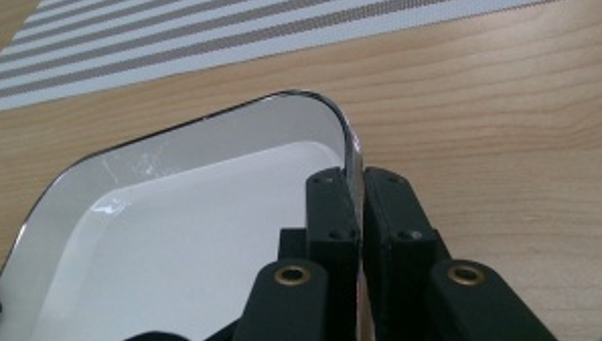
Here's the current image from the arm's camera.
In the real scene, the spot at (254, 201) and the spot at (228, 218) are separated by 1.3 cm, point to point.
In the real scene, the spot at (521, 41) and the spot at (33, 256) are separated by 22.7 cm, point to point.
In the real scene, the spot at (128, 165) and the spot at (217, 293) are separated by 7.9 cm, point to point.
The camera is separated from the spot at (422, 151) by 17.1 cm.
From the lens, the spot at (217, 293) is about 16.2 cm away.
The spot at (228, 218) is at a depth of 18.0 cm.
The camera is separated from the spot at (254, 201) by 17.8 cm.
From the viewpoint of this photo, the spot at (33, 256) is 19.0 cm away.
